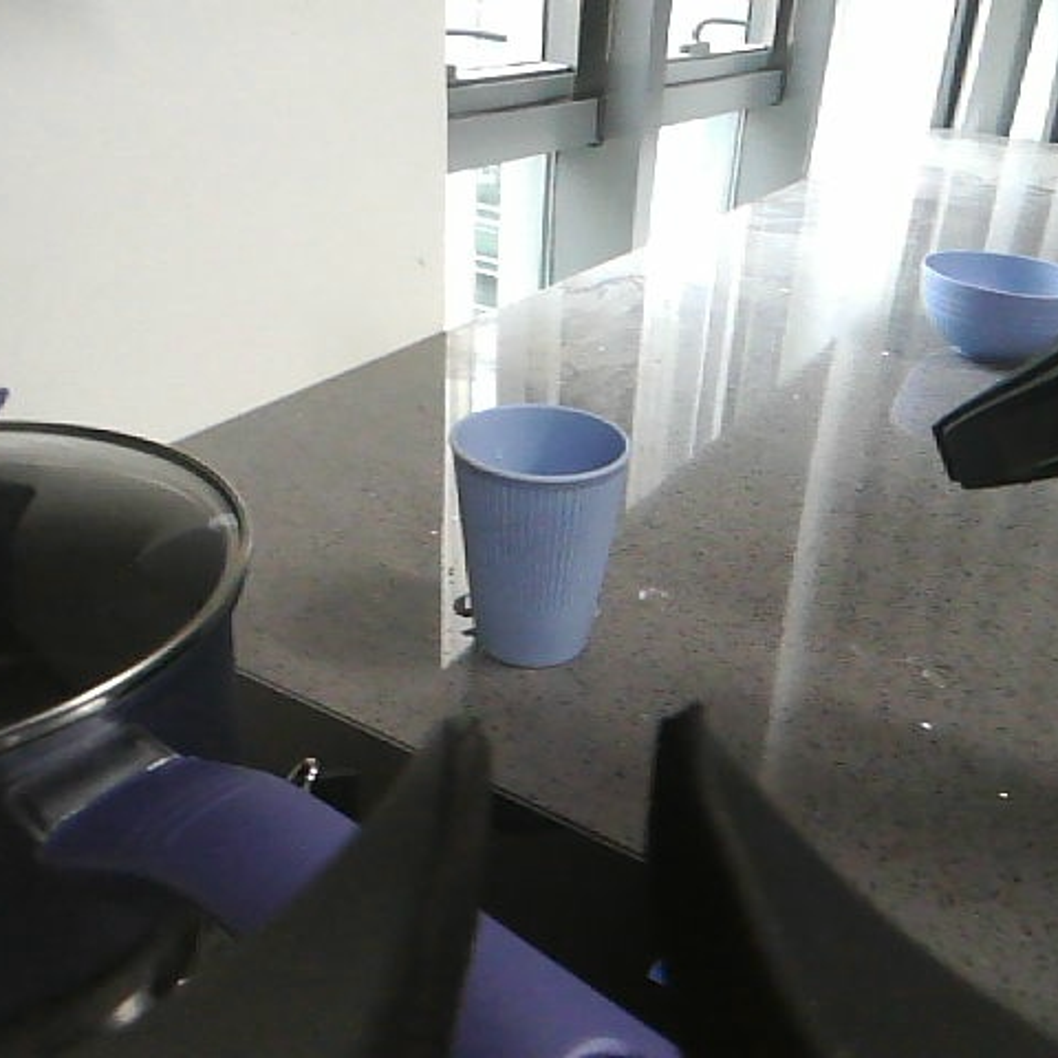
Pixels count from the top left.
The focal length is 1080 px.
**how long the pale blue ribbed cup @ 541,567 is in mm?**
around 125 mm

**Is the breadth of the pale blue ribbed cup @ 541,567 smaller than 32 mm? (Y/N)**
N

